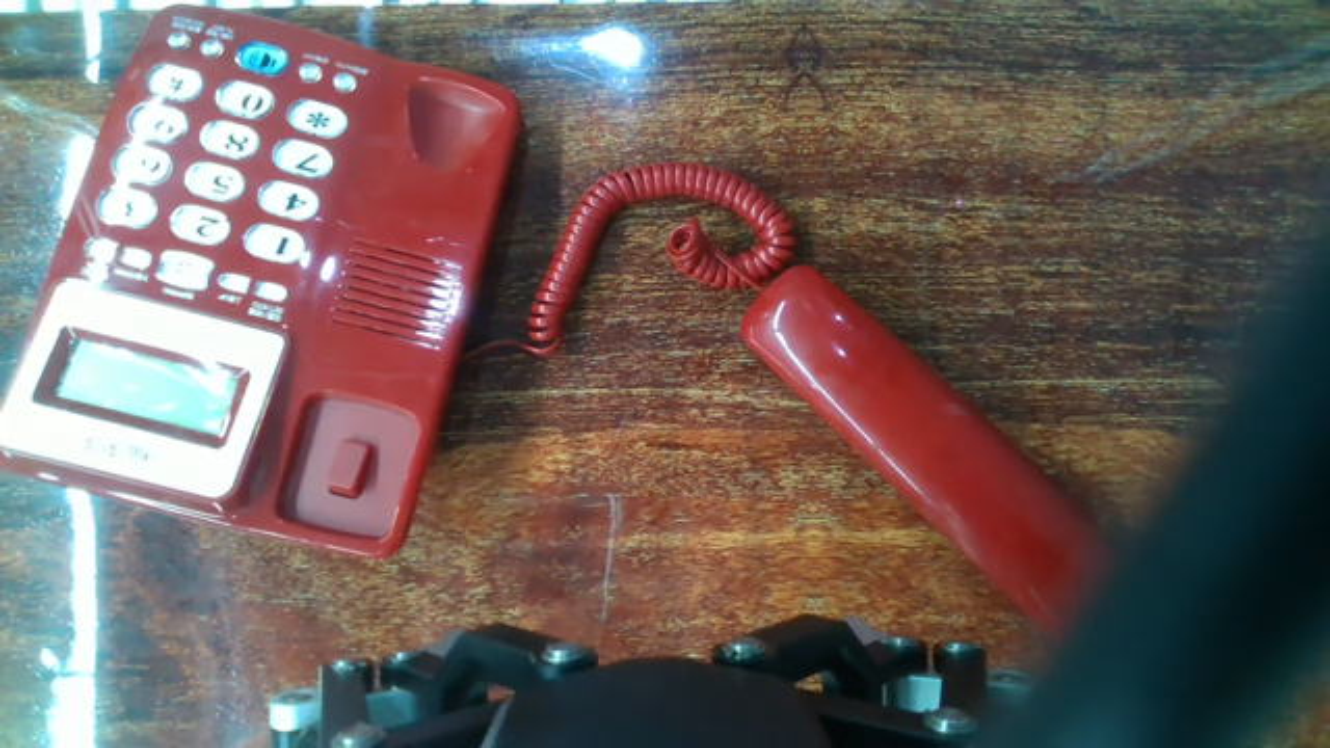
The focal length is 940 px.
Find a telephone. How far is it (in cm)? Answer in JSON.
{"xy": [248, 271], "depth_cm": 37.6}
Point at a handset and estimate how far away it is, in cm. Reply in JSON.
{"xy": [913, 449], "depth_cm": 38.8}
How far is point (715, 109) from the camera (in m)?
0.423
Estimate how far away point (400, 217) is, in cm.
38.5
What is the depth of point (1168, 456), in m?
0.426
